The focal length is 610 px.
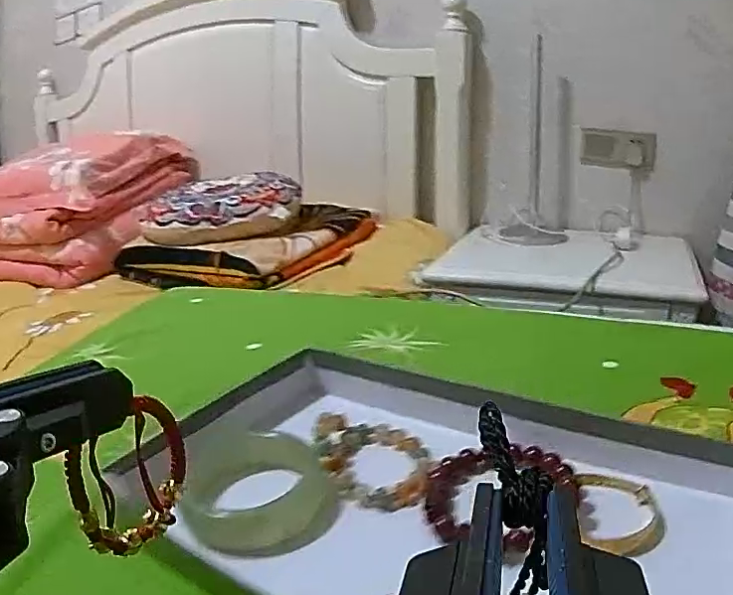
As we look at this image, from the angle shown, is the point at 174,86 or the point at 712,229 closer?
the point at 712,229

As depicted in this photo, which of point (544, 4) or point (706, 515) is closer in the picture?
point (706, 515)

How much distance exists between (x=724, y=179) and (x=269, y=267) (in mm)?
1023

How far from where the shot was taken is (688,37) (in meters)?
1.158

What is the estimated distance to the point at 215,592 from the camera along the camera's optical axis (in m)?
0.233

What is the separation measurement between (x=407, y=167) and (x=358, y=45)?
33.8 cm

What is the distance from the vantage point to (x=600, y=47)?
125.3cm

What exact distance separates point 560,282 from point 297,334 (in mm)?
679

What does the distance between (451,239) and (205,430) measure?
114.6 cm

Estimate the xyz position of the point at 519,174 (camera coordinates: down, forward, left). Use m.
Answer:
(-0.300, 1.425, -0.358)

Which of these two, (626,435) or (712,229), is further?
(712,229)

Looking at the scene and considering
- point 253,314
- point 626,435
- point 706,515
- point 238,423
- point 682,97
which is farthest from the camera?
point 682,97

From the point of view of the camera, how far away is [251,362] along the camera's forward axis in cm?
46.6

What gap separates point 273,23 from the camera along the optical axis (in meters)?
1.518

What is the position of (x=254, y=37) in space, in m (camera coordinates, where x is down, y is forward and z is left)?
(-0.698, 1.552, 0.335)

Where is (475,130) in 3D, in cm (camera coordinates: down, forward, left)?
(-40.6, 143.5, -25.0)

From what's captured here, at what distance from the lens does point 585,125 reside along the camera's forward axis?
52.21 inches

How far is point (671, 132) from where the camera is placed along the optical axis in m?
1.244

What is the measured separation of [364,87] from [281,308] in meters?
1.054

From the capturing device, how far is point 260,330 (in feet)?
1.724

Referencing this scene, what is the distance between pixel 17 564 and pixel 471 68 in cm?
138.0

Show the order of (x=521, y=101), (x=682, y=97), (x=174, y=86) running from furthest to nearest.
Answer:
(x=174, y=86), (x=521, y=101), (x=682, y=97)

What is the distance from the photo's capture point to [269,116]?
1.613 meters
